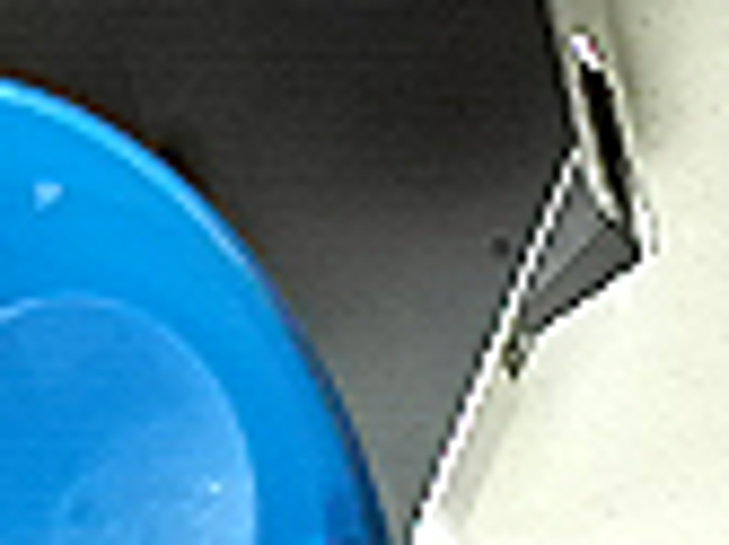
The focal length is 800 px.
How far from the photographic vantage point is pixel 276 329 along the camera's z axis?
0.13 meters

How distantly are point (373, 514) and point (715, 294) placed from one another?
63.8 centimetres

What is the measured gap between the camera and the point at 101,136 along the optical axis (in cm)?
13.9

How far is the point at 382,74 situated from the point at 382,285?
0.358ft

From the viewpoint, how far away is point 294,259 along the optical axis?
435 millimetres

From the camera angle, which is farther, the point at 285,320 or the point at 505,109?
the point at 505,109

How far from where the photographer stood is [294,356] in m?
0.13

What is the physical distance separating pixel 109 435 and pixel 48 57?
41.8 cm

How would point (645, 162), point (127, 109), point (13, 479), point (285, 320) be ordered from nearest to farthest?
1. point (285, 320)
2. point (13, 479)
3. point (127, 109)
4. point (645, 162)

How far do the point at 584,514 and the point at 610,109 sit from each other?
45.1 centimetres

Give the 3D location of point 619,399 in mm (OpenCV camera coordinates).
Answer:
(214, 109, 737)

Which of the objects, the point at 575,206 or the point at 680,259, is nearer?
the point at 575,206

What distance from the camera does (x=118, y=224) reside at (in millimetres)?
159

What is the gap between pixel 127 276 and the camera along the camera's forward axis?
6.67 inches

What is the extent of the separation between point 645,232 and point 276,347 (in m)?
0.41

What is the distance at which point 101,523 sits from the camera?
0.18 meters

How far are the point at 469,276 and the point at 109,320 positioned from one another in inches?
10.08

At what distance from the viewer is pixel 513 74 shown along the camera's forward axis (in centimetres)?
39.7

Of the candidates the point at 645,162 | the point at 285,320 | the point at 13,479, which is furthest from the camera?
the point at 645,162

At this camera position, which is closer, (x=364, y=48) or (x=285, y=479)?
(x=285, y=479)

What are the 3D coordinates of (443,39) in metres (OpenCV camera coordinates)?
(0.038, -0.116, 0.403)

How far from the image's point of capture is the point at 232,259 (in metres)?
0.14

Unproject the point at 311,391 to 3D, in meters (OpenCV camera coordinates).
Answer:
(-0.009, 0.020, 0.132)
